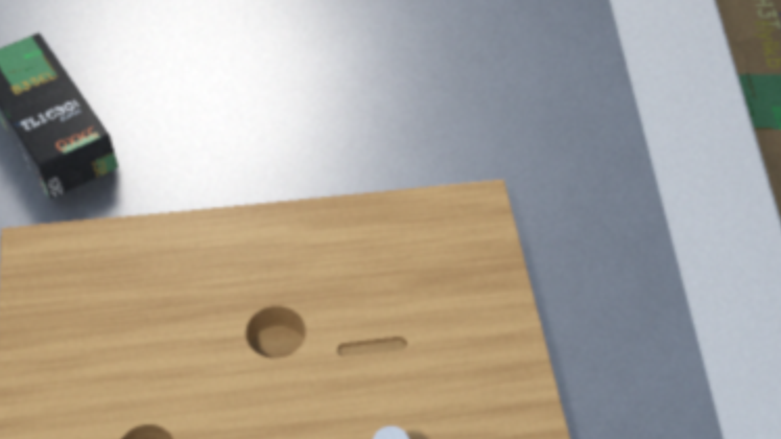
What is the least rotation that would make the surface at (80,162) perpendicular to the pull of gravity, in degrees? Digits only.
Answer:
89
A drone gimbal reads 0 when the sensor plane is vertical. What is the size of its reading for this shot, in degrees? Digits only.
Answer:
54
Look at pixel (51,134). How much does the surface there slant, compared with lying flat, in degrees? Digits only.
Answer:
0
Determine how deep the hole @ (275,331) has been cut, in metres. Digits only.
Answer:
0.014
